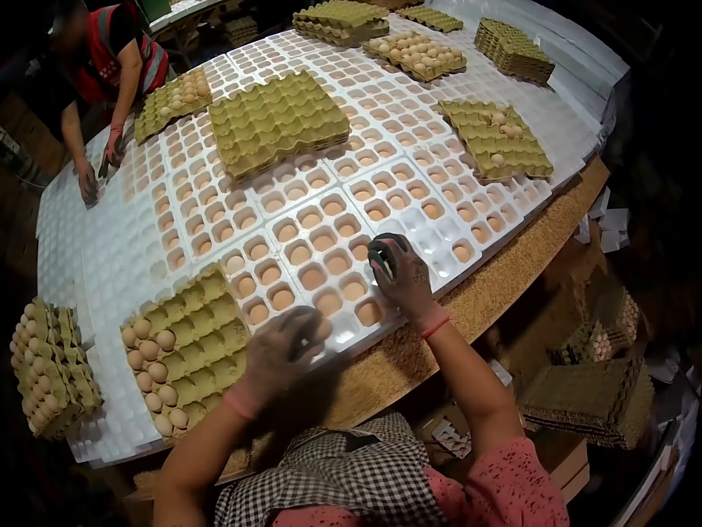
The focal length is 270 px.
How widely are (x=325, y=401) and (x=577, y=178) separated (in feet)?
3.724

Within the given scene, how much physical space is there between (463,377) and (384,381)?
0.777 feet

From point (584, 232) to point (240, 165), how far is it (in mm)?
2027

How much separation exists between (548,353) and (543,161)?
4.075 feet

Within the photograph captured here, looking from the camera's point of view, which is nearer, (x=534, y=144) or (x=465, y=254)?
(x=465, y=254)

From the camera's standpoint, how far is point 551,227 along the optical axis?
638 mm

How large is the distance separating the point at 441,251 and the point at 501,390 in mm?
307

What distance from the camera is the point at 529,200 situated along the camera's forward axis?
591 millimetres

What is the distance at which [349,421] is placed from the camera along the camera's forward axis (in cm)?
50.5

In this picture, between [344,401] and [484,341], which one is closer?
[344,401]

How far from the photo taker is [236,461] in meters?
0.452

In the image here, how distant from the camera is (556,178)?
0.625 m

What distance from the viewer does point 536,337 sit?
4.196 feet

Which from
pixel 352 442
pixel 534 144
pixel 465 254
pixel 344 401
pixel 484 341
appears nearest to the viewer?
pixel 352 442

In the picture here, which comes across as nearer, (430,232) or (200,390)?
(200,390)

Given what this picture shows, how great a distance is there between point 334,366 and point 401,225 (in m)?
0.315

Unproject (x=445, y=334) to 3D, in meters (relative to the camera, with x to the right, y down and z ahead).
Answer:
(0.136, 0.101, 0.359)

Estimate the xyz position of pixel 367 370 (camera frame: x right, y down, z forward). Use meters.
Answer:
(0.035, 0.218, 0.519)

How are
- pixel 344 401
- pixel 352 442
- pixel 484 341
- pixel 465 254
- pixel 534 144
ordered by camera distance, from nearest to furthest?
pixel 352 442, pixel 344 401, pixel 465 254, pixel 534 144, pixel 484 341

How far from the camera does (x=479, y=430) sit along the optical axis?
277 mm

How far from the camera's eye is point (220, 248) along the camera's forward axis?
506 millimetres

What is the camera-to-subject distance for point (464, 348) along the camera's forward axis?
13.55 inches

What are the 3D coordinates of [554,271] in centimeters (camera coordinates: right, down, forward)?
(126.1, 5.4, 131.6)
